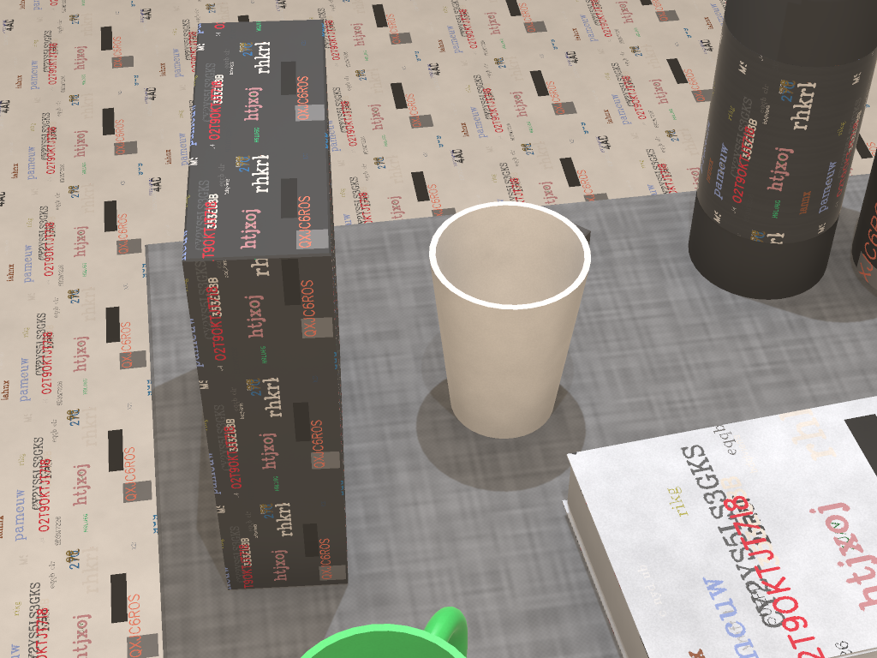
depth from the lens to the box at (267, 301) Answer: about 594 millimetres
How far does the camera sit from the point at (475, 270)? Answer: about 775 millimetres
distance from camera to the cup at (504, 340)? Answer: about 723 millimetres
